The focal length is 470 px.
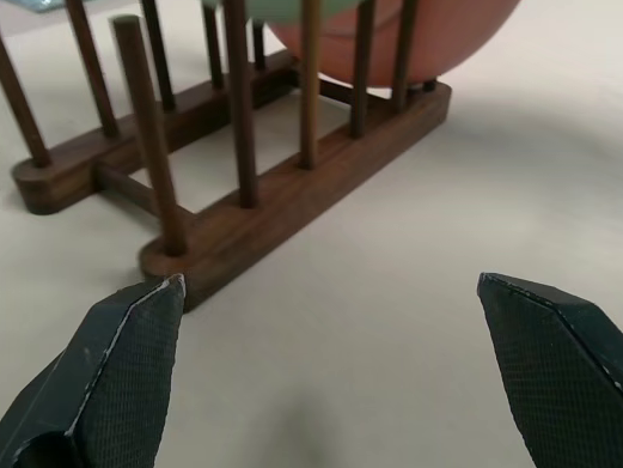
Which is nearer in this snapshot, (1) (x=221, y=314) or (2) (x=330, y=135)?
(1) (x=221, y=314)

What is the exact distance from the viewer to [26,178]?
0.201 meters

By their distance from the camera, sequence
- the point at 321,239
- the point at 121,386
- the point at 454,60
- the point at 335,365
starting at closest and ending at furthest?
the point at 121,386 → the point at 335,365 → the point at 321,239 → the point at 454,60

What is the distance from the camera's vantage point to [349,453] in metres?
0.121

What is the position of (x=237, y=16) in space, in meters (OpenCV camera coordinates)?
(-0.023, -0.068, 0.148)

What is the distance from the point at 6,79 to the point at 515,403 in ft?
0.684

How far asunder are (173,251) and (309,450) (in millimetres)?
81

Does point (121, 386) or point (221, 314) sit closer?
point (121, 386)

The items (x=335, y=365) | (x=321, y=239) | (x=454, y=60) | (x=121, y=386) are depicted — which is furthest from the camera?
(x=454, y=60)

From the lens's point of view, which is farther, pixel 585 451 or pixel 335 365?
pixel 335 365

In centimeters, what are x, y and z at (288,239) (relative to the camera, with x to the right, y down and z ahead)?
(-0.9, 0.3, 19.4)

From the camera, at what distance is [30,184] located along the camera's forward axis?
0.202m

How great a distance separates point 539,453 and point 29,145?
8.46 inches

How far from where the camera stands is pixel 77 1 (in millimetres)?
196

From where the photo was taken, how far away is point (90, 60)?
208mm

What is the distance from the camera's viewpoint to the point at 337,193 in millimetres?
217

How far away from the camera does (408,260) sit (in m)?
0.181

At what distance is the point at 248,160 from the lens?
178 millimetres

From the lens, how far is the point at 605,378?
6.5cm

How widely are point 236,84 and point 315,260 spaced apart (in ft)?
0.229

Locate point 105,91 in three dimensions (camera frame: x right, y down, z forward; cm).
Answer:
(-9.7, -6.7, 21.9)

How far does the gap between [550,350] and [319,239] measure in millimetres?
121

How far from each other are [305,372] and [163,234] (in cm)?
6.7
